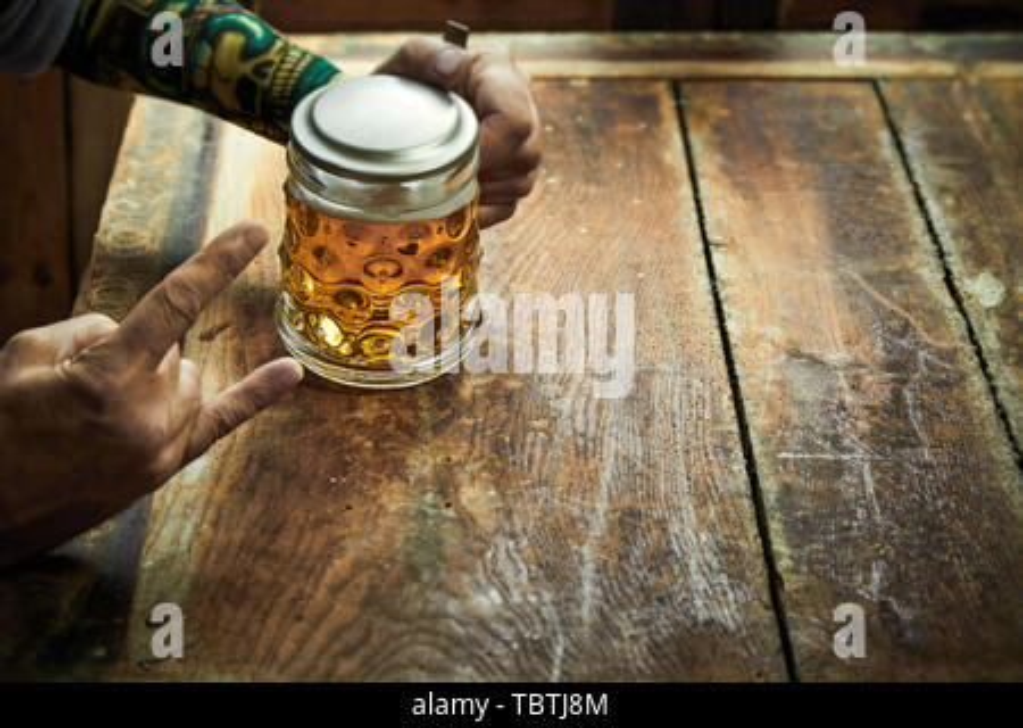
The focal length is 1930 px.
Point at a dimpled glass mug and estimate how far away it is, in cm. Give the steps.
Pixel: (380, 233)
Opposite edges: (376, 387), (385, 76)
Apparent span = sqrt((385 - 376)**2 + (387 - 76)**2) = 311 px
Physical span ~ 17.0 cm
Distance = focal length * physical span / apparent span = 1930 * 17.0 / 311 = 105.5 cm
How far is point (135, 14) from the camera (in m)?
1.257
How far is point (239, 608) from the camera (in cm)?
100.0
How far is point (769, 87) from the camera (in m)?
1.414
